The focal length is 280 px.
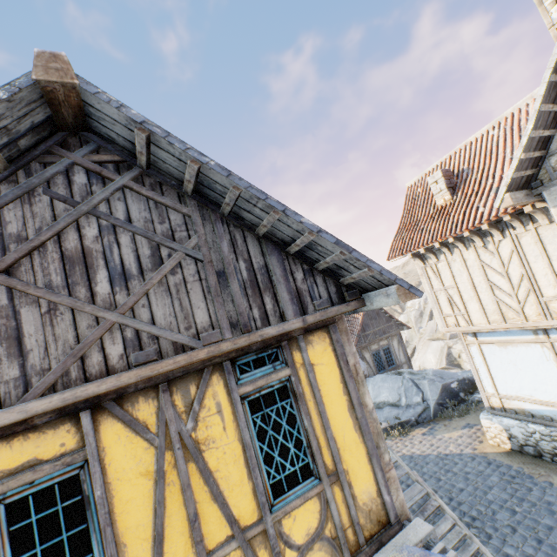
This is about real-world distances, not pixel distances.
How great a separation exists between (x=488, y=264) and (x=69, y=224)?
9.58 meters

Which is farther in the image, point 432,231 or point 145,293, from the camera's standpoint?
point 432,231

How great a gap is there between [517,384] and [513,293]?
3.14 meters

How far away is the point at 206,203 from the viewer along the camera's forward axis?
11.4ft

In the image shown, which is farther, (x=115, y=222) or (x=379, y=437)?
(x=379, y=437)

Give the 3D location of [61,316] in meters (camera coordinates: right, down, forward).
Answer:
(-2.05, 0.36, 2.63)

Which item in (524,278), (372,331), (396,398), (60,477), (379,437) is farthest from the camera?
(372,331)

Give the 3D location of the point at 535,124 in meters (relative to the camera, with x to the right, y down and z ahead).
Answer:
(4.67, -2.81, 5.06)

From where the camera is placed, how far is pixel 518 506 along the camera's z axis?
6.88 m

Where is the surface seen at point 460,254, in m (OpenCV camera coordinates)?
(5.61, -0.74, 8.56)

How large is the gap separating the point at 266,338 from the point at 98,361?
1715 millimetres

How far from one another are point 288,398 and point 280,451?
1.97ft

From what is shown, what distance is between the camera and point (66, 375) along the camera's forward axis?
2535 millimetres

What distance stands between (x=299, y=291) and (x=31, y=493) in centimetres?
325

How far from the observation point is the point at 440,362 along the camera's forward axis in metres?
36.0

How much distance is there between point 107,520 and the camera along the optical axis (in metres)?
2.57

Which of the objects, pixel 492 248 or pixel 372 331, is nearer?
pixel 492 248

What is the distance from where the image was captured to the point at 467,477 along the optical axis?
27.2 ft

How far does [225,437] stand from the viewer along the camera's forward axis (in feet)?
10.4

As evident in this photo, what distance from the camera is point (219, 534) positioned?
2.91 metres

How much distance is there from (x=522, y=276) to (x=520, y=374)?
10.7 feet

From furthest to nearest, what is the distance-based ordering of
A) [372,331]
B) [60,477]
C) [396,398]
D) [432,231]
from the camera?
[372,331] > [396,398] > [432,231] > [60,477]

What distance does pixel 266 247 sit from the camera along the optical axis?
3652mm
